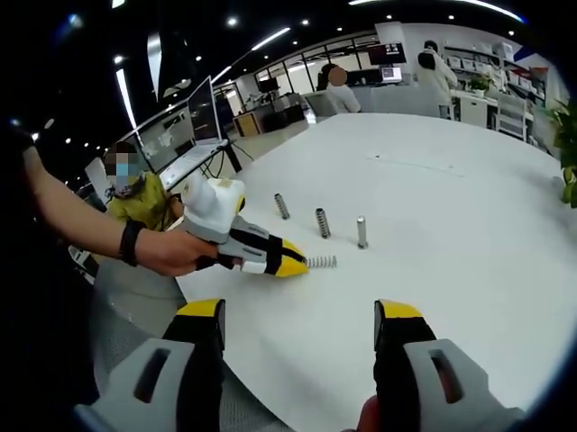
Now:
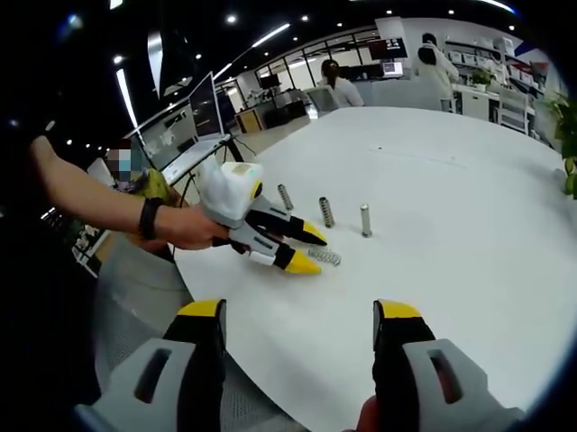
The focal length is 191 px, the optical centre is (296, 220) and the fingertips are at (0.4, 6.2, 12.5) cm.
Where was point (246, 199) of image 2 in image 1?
[232, 213]
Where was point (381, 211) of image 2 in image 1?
[378, 221]
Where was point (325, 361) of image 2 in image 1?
[321, 366]
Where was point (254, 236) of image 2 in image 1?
[242, 247]
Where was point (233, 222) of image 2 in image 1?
[220, 237]
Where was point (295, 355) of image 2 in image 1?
[290, 362]
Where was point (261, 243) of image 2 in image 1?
[250, 252]
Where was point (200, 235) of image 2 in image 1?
[186, 255]
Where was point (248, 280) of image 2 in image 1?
[242, 290]
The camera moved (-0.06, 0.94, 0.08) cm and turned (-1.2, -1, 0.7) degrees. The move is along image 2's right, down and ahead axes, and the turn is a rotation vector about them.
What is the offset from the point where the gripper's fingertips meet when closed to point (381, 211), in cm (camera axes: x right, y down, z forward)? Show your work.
In image 1: (378, 221)
Lens distortion: small
With the camera's turn undone = (378, 221) rotated by (1.2, 1, -0.7) degrees = (382, 216)
Disparity in y = 216 - 211 = 5 px, too small to triangulate
Depth by eye ≈ 31.2 cm
Right of the camera ≈ 14.9 cm
Down from the camera ≈ -1.7 cm
Offset = (right, down, depth) - fingertips = (14.9, -1.7, 31.2) - (0.4, 6.2, 12.5) = (14.5, -7.9, 18.7) cm
Between the fingers? no
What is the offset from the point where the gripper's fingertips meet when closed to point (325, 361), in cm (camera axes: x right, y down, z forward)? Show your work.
In image 1: (321, 366)
Lens distortion: too large to triangulate
Depth by eye ≈ 17.0 cm
Right of the camera ≈ 3.3 cm
Down from the camera ≈ 15.8 cm
Offset = (right, down, depth) - fingertips = (3.3, 15.8, 17.0) - (0.4, 6.2, 12.5) = (2.9, 9.6, 4.5) cm
Between the fingers? no
